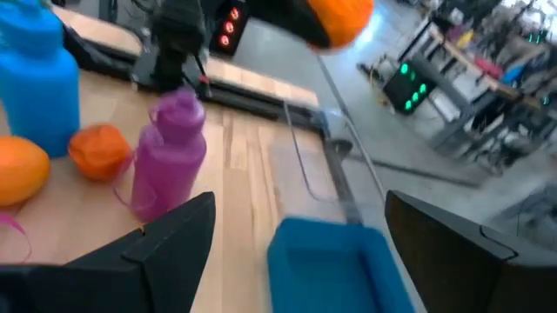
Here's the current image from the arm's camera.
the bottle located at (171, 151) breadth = 0.07 m
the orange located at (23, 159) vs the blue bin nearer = the orange
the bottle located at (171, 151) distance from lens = 0.29 m
